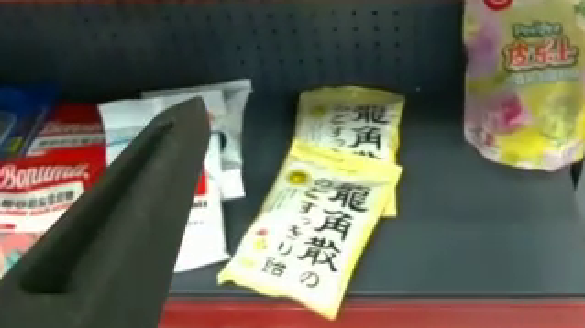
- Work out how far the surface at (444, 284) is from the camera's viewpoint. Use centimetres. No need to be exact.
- 60 cm
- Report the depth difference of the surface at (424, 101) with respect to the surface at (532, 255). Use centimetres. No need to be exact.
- 15 cm
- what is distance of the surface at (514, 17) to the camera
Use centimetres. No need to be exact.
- 60 cm
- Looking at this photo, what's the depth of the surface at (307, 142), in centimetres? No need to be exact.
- 72 cm
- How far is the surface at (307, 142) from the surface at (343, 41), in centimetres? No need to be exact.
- 13 cm
